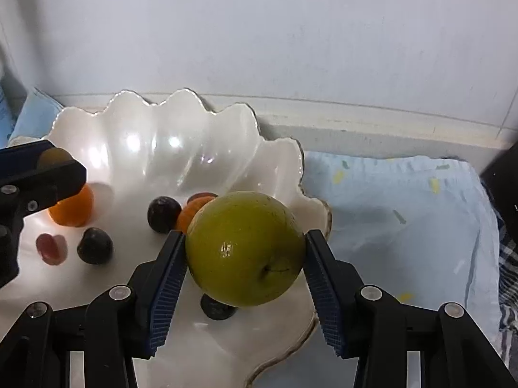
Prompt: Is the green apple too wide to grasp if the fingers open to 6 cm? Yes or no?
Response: No.

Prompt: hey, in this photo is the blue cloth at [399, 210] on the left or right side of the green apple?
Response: Right.

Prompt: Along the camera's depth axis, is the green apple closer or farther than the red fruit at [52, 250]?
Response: Closer.

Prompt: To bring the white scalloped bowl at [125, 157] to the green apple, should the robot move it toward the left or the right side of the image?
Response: Right.

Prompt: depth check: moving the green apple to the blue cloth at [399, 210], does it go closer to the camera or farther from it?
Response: Farther.

